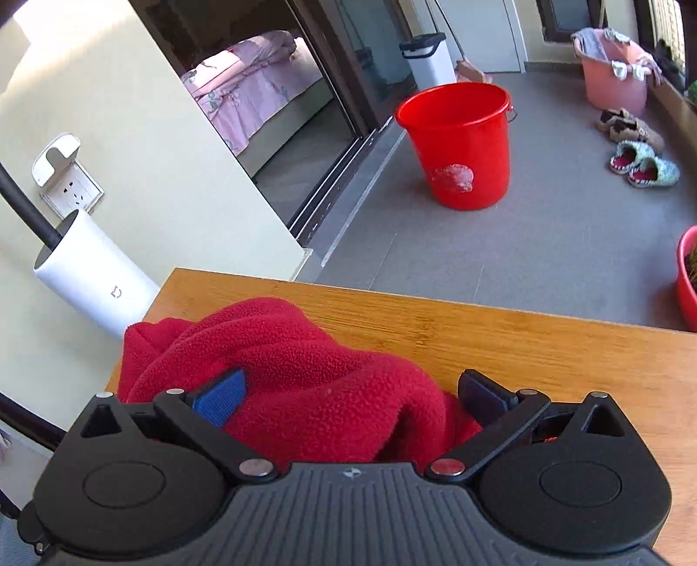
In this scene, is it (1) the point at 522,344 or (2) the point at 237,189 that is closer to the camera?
(1) the point at 522,344

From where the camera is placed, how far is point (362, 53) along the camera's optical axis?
1468mm

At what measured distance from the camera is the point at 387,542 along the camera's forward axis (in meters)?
0.043

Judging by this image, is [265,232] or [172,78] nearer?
[172,78]

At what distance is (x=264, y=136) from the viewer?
158.1 cm

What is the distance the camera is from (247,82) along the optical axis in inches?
52.87

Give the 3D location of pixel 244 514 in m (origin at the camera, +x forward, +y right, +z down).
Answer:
(0.045, -0.019, 0.038)

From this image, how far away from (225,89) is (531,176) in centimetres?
138.3

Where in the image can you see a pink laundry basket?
(609, 76)

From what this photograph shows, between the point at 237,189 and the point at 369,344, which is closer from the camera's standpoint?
the point at 369,344

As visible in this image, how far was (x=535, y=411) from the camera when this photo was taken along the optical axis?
2.83 inches

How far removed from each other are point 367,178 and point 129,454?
1300 millimetres

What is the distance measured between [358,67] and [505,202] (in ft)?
2.852

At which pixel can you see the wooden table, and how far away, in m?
(544, 344), 0.146 m

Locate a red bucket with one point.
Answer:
(457, 143)

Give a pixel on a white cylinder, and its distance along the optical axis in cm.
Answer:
(91,274), 30.2 cm

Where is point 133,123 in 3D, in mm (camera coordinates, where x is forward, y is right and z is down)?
(487, -446, -356)

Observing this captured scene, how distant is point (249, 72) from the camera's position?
131.1 centimetres

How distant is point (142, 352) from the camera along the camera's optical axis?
15.8 centimetres

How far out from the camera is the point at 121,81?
1.402ft

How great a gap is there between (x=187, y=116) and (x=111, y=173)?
22.2 centimetres
